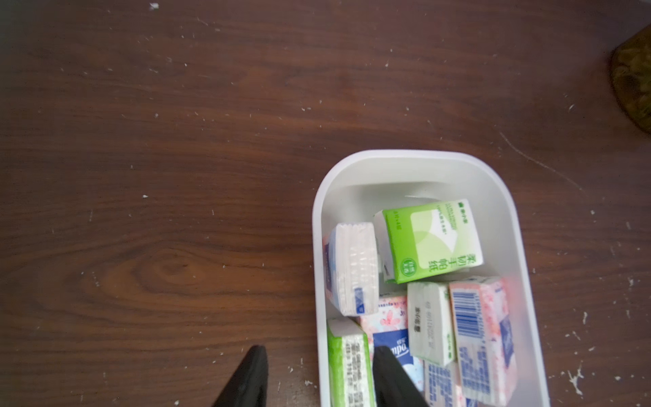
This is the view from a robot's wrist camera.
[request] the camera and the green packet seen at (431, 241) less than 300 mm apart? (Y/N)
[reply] Y
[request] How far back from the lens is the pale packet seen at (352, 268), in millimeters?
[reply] 138 mm
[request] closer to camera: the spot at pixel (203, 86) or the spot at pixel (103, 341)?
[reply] the spot at pixel (103, 341)
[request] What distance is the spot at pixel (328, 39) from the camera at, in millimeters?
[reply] 248 mm
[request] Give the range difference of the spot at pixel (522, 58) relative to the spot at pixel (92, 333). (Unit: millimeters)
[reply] 122 mm
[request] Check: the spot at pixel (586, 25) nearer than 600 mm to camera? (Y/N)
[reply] Y
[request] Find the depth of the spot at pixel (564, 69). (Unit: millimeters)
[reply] 305 mm
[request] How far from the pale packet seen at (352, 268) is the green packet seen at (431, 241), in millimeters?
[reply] 75 mm
